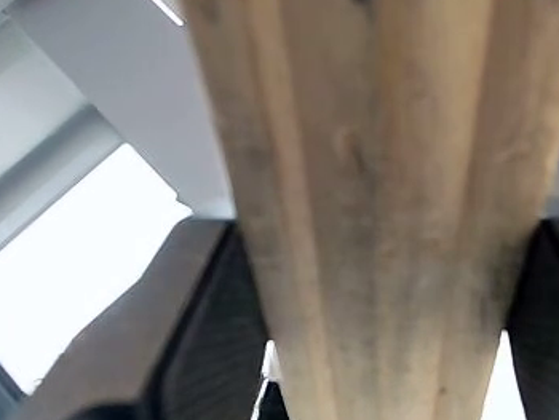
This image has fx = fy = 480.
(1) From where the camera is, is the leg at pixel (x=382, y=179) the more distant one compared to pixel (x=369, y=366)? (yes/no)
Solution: No.
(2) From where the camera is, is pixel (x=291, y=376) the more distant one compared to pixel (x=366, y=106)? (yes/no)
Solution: Yes.
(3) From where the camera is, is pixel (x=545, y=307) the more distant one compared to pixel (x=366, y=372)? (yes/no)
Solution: No.
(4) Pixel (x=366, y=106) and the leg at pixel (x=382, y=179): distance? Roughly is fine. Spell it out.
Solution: One centimetre.
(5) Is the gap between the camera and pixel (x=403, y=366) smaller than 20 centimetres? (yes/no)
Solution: Yes.
